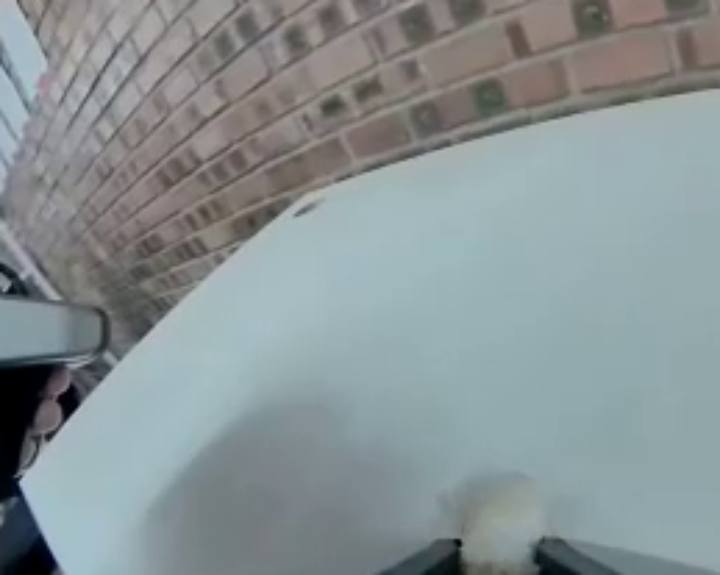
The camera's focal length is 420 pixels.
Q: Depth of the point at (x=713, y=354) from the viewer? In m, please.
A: 0.124 m.
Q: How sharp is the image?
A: The image is rather soft and blurry, with little fine detail.
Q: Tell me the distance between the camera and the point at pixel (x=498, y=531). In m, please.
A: 0.092 m.
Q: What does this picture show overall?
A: A wrist or gripper camera looks over a plain pale surface with a brick wall beyond it, a pale fuzzy-looking thing near the dark gripper tips at the bottom, and a person's fingers partly visible at the left.
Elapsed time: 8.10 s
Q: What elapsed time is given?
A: 8.10 s
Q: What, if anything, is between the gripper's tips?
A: A pale, off-white, blurry thing is between the dark gripper tips.
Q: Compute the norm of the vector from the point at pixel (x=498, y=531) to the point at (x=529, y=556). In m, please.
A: 0.010 m.
